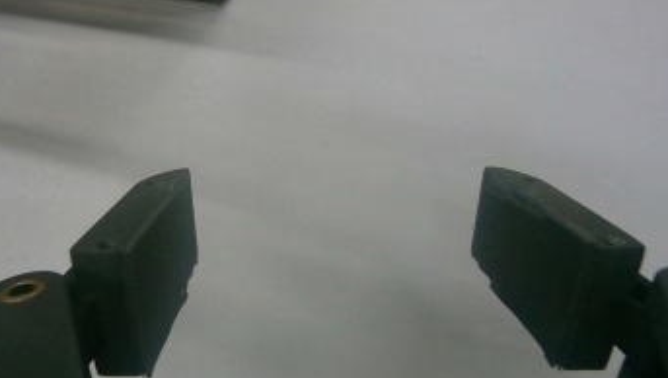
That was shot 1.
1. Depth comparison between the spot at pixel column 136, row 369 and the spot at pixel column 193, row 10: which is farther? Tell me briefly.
The spot at pixel column 193, row 10, by depth.
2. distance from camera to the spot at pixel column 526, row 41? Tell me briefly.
About 182 millimeters.
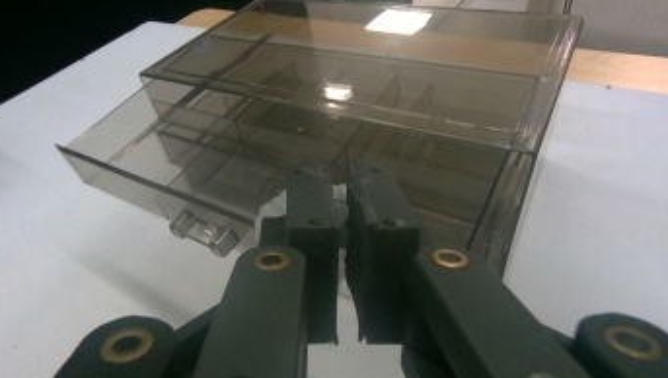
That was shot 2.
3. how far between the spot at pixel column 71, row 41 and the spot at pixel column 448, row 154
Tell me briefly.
About 1032 millimeters apart.
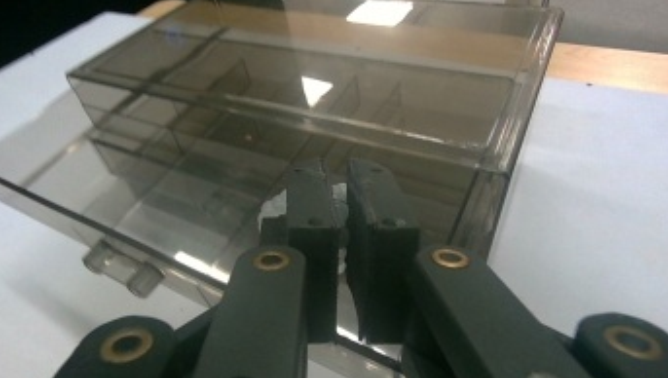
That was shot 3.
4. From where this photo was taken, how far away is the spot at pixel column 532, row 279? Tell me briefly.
About 229 millimeters.
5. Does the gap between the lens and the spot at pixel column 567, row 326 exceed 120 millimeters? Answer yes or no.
yes
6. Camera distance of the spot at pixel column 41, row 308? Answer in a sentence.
It's 240 millimeters away.
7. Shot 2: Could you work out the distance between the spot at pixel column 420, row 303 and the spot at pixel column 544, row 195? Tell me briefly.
Just about 251 millimeters.
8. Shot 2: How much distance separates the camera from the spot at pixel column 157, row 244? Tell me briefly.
295 millimeters, roughly.
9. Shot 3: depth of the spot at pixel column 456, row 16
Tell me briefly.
241 millimeters.
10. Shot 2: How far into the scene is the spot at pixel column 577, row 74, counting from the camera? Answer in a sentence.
I'd say 419 millimeters.
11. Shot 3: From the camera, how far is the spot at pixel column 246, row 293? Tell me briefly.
Somewhere near 65 millimeters.
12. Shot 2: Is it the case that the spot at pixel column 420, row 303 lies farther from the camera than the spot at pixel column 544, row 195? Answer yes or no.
no
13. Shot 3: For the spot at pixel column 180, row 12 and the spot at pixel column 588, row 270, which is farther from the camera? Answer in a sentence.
The spot at pixel column 180, row 12 is the more distant one.
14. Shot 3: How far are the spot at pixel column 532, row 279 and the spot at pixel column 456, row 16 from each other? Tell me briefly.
approx 148 millimeters
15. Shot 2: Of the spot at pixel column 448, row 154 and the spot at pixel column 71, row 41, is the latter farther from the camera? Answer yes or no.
yes
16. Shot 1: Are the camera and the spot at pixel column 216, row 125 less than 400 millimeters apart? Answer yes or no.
yes
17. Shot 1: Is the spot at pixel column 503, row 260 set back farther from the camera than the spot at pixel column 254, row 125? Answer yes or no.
no
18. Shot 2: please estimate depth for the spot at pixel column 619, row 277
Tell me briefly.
Depth: 241 millimeters.
